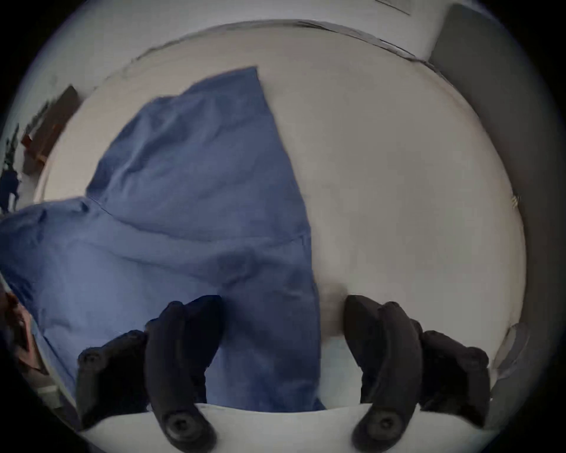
| camera range to the spot at (295, 96) (m) | 0.126 |
| line length the spot at (295, 96) to the spot at (358, 139) (m) | 0.071 |
| the spot at (362, 128) vs the spot at (410, 281) farther | spot at (362, 128) |
| distance from the spot at (311, 100) to the spot at (337, 99) (m) | 0.027 |
